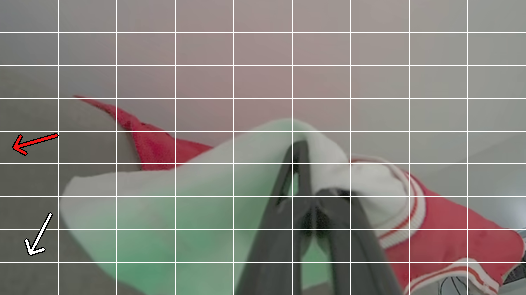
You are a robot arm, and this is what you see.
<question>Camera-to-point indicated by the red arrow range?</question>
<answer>20.5 cm</answer>
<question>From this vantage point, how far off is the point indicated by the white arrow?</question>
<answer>18.6 cm</answer>
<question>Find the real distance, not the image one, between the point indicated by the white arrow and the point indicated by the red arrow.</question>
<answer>5.9 cm</answer>
